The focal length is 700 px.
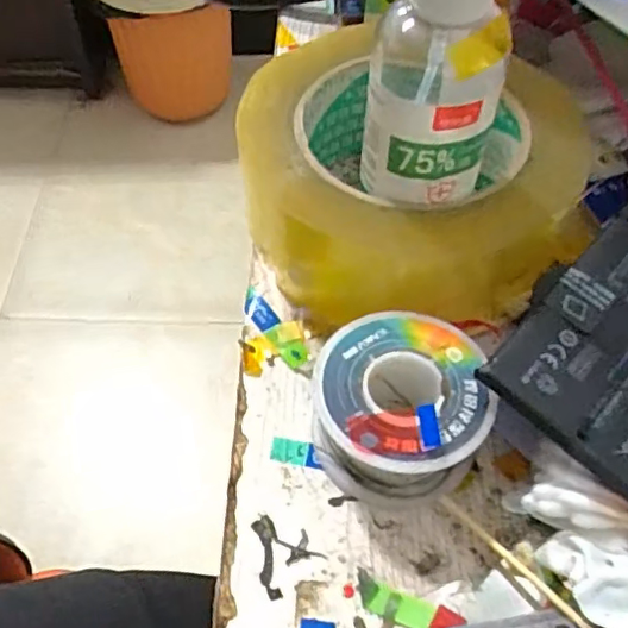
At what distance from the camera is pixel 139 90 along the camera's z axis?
151.7 centimetres

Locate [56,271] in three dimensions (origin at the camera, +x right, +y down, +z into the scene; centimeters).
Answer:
(-44.4, -7.3, 120.5)

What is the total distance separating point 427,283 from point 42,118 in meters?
1.487

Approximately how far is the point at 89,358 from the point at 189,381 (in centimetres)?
17.4

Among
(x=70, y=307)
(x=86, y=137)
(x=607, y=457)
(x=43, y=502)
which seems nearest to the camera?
(x=607, y=457)

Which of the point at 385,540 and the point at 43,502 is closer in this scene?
the point at 385,540

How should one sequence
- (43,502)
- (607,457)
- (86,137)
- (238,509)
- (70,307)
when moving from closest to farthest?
(607,457) → (238,509) → (43,502) → (70,307) → (86,137)

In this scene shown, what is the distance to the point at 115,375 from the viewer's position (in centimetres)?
110.9

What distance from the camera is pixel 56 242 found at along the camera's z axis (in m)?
1.237

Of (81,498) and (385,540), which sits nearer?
(385,540)

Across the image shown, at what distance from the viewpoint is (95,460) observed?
1034 millimetres

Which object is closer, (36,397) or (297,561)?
(297,561)

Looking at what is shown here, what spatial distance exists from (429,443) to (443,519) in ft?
0.112

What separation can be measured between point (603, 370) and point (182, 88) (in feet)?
4.690

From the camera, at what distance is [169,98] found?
5.016ft

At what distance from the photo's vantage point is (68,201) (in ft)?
4.299

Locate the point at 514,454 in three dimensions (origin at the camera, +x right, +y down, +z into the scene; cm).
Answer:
(6.6, 4.6, 23.2)

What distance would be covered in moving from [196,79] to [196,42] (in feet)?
0.362

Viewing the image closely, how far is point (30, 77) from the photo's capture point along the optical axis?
1.501 meters

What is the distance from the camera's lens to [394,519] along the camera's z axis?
21.7 centimetres

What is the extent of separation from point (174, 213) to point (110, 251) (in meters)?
0.132

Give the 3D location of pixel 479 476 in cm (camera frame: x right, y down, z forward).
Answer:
(5.3, 5.2, 22.6)

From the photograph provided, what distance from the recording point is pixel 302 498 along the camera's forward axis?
0.221m
